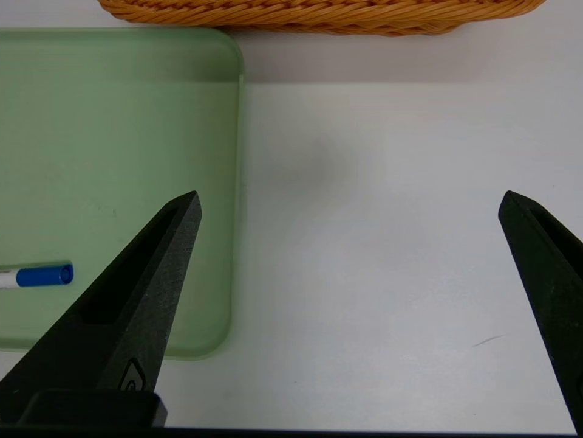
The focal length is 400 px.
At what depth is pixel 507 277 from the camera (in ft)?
0.987

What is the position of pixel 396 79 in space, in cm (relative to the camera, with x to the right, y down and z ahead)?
(8.7, -11.5, 32.2)

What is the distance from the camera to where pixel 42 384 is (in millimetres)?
63

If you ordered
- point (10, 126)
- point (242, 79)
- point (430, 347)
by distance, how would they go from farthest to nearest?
1. point (10, 126)
2. point (242, 79)
3. point (430, 347)

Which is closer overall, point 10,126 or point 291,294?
point 291,294

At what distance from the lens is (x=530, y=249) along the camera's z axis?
0.099 m

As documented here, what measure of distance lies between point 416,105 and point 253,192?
0.152 meters

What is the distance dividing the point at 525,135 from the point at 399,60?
0.392ft

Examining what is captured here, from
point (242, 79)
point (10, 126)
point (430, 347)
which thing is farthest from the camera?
point (10, 126)

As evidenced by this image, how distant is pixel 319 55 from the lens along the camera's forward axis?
0.330 metres

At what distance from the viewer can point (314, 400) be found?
0.312 meters

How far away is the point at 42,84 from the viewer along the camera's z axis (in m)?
0.355

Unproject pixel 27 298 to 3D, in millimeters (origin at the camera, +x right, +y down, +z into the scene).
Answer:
(-222, 67, 343)

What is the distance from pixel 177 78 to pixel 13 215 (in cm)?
18.3

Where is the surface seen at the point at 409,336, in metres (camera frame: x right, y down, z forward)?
(0.093, 0.093, 0.307)

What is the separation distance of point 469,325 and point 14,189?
396 mm

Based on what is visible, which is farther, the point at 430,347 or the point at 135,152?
the point at 135,152

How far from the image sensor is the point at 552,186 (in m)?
0.302

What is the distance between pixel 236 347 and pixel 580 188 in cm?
30.4

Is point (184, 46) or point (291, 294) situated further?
point (184, 46)

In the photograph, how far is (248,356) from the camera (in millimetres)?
320

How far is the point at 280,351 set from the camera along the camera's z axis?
31.7cm

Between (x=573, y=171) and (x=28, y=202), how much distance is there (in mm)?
454
